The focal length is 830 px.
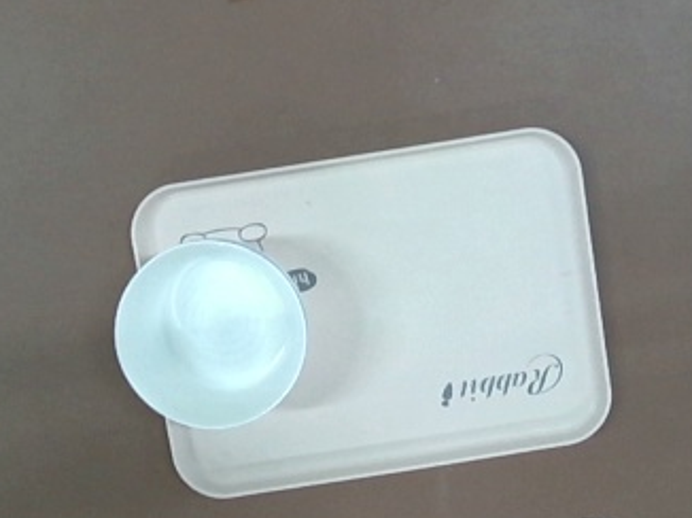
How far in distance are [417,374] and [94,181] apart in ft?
0.839

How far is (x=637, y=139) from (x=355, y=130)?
19.1 cm

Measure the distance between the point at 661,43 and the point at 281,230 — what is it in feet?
0.935

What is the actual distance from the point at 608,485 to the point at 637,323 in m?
0.117

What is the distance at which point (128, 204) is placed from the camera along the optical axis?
56.5 cm

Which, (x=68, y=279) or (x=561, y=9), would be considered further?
(x=68, y=279)

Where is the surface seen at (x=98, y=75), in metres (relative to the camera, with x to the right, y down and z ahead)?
(-0.165, -0.123, 0.554)

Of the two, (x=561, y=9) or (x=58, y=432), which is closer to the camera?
(x=561, y=9)

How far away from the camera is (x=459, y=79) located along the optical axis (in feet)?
1.784

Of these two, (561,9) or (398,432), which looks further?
(398,432)

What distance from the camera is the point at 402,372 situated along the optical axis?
0.570m

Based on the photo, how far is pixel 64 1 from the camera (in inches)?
21.61

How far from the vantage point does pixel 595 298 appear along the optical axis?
0.557 m

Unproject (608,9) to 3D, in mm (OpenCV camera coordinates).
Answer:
(175, -167, 534)

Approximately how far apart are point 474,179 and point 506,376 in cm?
13.8

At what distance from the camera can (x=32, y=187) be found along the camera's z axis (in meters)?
0.566

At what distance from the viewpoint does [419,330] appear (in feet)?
1.855

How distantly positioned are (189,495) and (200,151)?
0.789ft

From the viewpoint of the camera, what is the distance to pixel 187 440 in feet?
1.910

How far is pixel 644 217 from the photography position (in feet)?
1.807

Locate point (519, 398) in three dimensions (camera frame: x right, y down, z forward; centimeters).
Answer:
(12.0, 9.6, 56.8)
